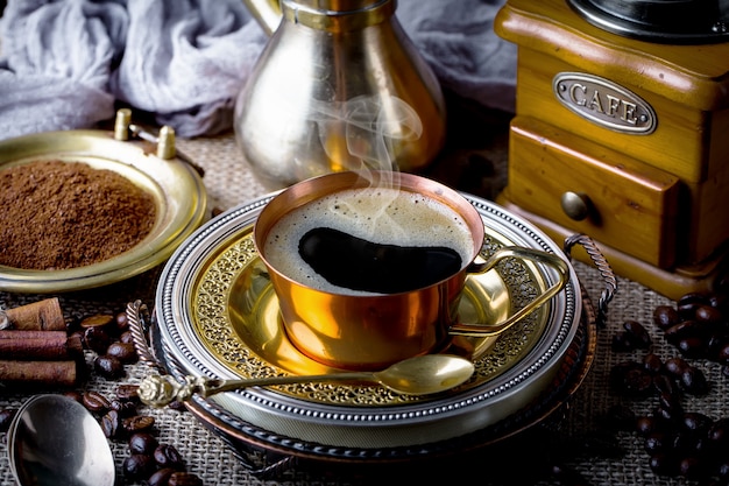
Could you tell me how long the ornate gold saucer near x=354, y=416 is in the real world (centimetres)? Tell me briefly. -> It's about 16.2 cm long.
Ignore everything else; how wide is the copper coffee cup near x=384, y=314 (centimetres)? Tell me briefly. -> Roughly 7.4 cm.
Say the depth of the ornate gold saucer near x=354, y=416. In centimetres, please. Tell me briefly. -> 56.3 cm from the camera.
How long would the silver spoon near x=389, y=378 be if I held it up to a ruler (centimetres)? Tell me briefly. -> close to 12.8 cm
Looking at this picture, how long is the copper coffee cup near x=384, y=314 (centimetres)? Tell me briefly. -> Estimated 11.1 cm.
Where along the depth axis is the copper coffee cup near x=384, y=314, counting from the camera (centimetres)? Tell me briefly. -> Roughly 57.2 cm from the viewpoint.
